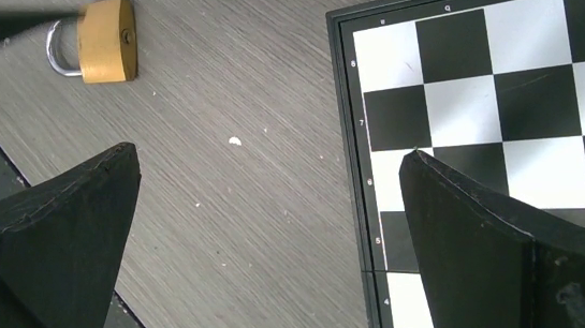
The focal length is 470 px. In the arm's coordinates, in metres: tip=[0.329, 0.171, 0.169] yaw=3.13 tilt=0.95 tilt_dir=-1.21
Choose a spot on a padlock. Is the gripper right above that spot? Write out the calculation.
Padlock: pixel (106, 31)
Where the gripper would land: (378, 127)
Offset right in the image: about -0.218 m
Offset up in the image: about 0.067 m
Image right, in the arm's axes = (cos(yaw), sin(yaw)) = (cos(3.13), sin(3.13)) = (-1.000, 0.012)
Image up, in the arm's axes = (-sin(yaw), cos(yaw)) = (-0.012, -1.000)
Move = offset right * image right + offset up * image up = -0.218 * (-1.000, 0.012) + 0.067 * (-0.012, -1.000) = (0.217, -0.070) m
Goal = tip + move = (0.329, 0.171) + (0.217, -0.070) = (0.546, 0.101) m
Distance to move = sqrt(0.217^2 + (-0.070)^2) = 0.228 m
Lined up (within 0.02 m)? 0.228 >= 0.02, so no
